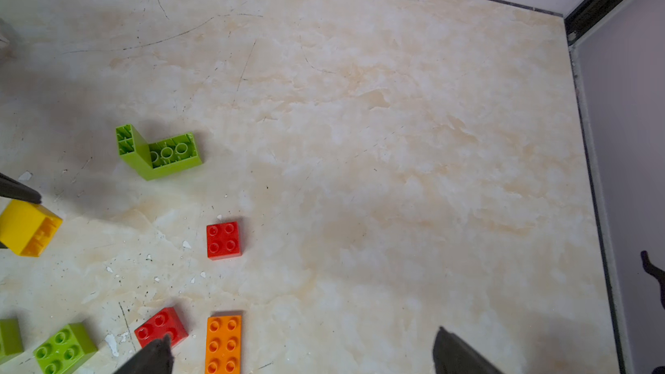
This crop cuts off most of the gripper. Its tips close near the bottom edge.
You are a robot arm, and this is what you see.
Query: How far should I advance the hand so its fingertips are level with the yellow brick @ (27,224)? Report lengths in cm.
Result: It's 11.5 centimetres.
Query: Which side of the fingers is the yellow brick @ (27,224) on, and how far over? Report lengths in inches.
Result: 8.4 inches left, approximately.
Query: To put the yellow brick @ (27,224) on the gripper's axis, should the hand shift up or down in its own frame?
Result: The gripper should go down.
